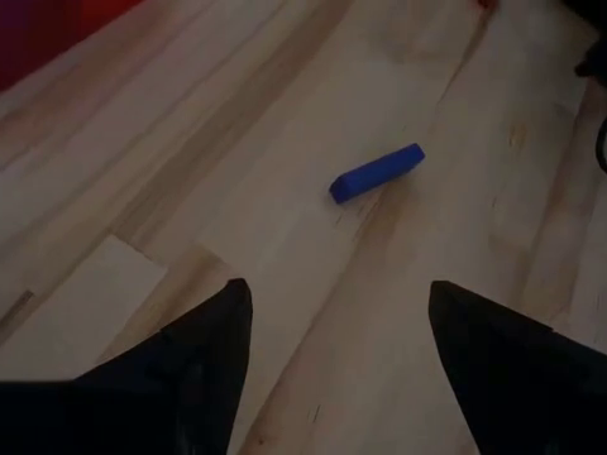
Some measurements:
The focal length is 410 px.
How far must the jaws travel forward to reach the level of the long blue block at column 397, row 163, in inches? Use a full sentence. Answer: Along where the gripper points, the separation between its tips and the long blue block at column 397, row 163 is 8.2 inches.
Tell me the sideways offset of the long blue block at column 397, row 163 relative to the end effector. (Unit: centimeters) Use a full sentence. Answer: The side offset from the fingertips to the long blue block at column 397, row 163 works out to 5.5 centimeters to the right.
